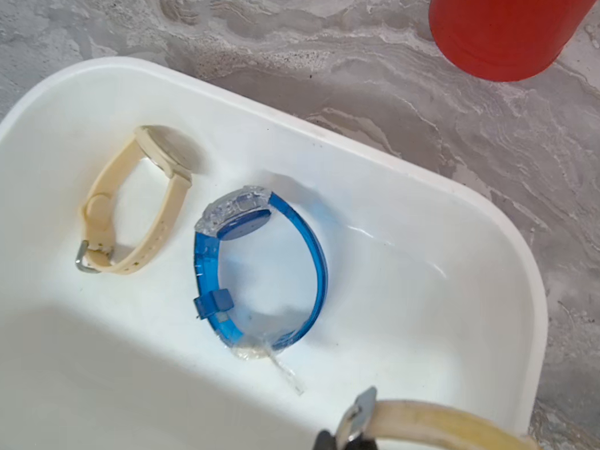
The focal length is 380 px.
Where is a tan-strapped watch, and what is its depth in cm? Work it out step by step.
Location: (151, 144)
Opposite edges: (92, 185), (172, 227)
Size in pixels = √((172 − 92)² + (227 − 185)²) = 90 px
True size ≈ 4.8 cm
Distance from the camera = focal length × true size ÷ size in pixels = 380 × 4.8 ÷ 90 = 20.3 cm
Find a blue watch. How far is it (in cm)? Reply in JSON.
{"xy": [239, 213], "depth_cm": 19.3}
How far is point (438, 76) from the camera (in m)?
0.252
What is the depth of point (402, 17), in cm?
26.5
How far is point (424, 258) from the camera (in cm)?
21.1
